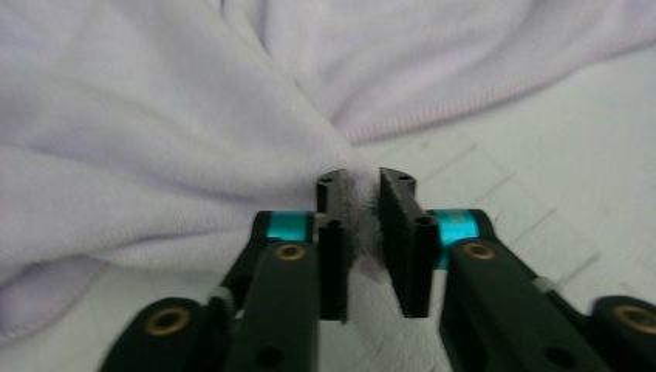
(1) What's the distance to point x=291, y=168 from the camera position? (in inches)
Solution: 4.8 in.
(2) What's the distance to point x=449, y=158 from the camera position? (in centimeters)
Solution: 14.0 cm.
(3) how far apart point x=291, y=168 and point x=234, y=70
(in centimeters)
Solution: 5.2 cm.
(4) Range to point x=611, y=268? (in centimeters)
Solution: 11.2 cm.
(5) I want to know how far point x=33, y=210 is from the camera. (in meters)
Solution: 0.115 m.
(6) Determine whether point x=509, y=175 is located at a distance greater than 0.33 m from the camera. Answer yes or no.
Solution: No.
